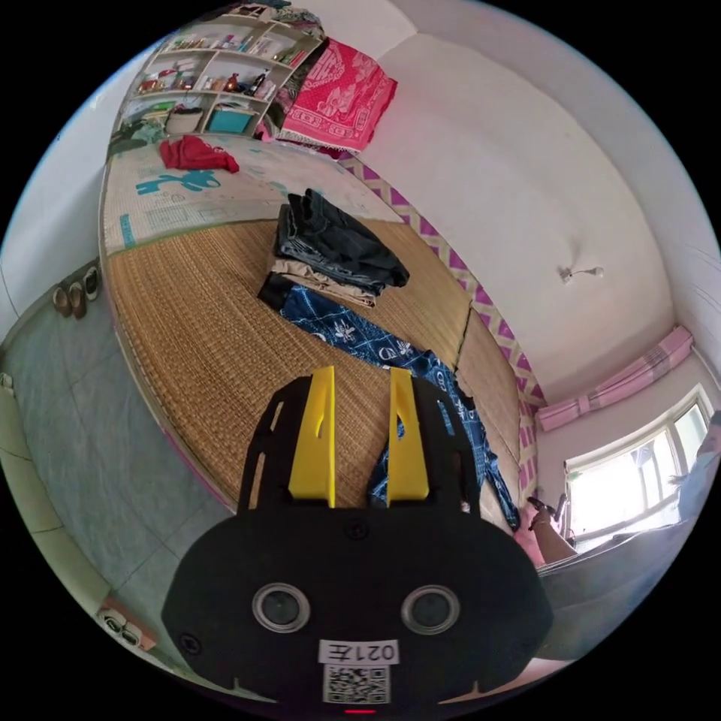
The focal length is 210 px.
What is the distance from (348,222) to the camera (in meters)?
0.533

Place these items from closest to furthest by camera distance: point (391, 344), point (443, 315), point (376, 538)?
1. point (376, 538)
2. point (391, 344)
3. point (443, 315)

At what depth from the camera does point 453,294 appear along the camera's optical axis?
1.377 meters

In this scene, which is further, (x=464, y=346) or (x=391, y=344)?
(x=464, y=346)

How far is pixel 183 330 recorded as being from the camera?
0.279m

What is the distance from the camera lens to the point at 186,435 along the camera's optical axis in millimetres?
227

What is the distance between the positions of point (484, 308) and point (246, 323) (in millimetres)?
1879

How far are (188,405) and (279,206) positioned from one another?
729 millimetres

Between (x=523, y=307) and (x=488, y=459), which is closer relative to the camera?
(x=488, y=459)

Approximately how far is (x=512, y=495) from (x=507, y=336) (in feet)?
4.598

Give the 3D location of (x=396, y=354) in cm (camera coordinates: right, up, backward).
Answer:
(10.0, 3.4, -61.4)

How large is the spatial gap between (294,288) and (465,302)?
147.4 centimetres

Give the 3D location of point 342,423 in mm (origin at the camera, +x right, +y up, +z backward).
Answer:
(-38, -112, -408)

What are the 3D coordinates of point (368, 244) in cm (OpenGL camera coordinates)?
(1.8, 33.4, -52.5)

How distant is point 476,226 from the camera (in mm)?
1328

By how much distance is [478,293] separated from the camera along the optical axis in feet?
5.288

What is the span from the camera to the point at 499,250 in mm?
1346

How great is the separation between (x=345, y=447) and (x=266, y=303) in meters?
0.338

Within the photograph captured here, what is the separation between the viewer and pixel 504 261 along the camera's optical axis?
1370 mm

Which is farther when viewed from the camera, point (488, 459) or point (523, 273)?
point (523, 273)

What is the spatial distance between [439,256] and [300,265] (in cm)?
156.7

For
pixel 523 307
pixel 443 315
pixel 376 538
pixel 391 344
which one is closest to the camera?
pixel 376 538

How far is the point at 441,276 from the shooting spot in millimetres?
1390
